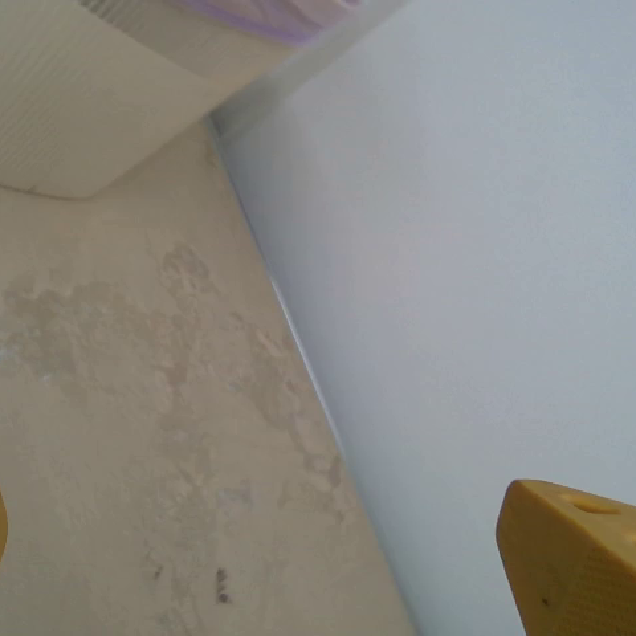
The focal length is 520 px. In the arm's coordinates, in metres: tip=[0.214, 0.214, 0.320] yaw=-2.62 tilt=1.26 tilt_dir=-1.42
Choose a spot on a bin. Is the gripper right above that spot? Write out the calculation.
Bin: pixel (25, 106)
Where the gripper would land: left of the image
Error right in the image ≈ -0.021 m, ignoring height (the point only appears right of the landing spot because of the viewpoint)
Error up in the image ≈ 0.315 m
Image right, in the arm's axes = (cos(yaw), sin(yaw)) = (cos(-2.62), sin(-2.62)) = (-0.867, -0.498)
Image up, in the arm's axes = (-sin(yaw), cos(yaw)) = (0.498, -0.867)
Move = error right · image right + error up · image up = -0.021 · (-0.867, -0.498) + 0.315 · (0.498, -0.867) = (0.175, -0.263) m
New position = tip + move = (0.214, 0.214) + (0.175, -0.263) = (0.389, -0.049) m
Distance to move = √(0.175² + (-0.263)²) = 0.316 m
Lined up (within 0.02 m)? 0.316 ≥ 0.02, so no
